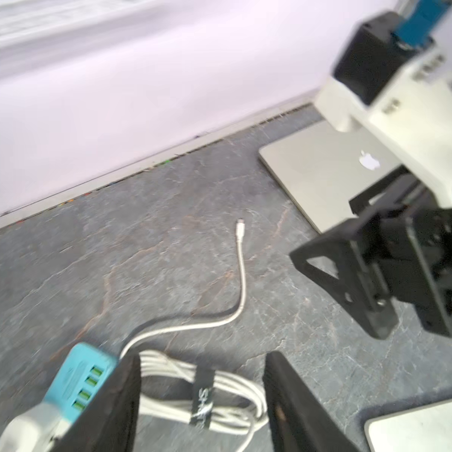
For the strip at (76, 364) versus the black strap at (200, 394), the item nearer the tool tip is the black strap.
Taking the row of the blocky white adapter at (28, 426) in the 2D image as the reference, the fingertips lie above it.
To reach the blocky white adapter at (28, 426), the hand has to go left.
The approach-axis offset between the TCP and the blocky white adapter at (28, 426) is 6.2 cm.
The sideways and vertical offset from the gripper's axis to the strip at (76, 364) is 13.0 cm left and 16.5 cm down.
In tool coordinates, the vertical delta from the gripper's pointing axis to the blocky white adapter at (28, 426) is 16.6 cm down.
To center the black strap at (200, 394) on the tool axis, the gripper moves 0.5 cm right and 18.0 cm down.
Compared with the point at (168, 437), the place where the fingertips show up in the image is higher.
